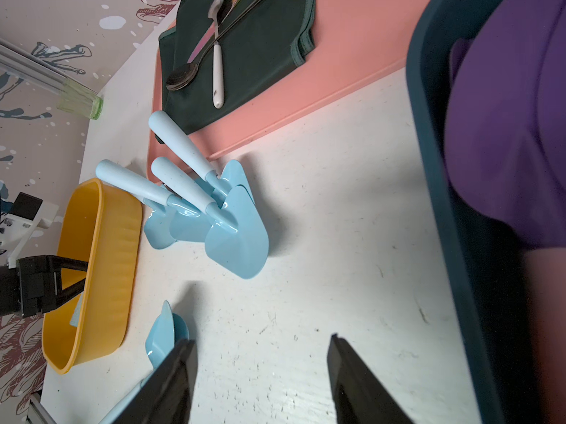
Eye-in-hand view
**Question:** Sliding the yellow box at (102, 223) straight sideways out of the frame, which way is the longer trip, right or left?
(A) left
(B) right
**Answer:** B

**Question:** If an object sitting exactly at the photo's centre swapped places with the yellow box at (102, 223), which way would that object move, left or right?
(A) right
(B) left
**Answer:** B

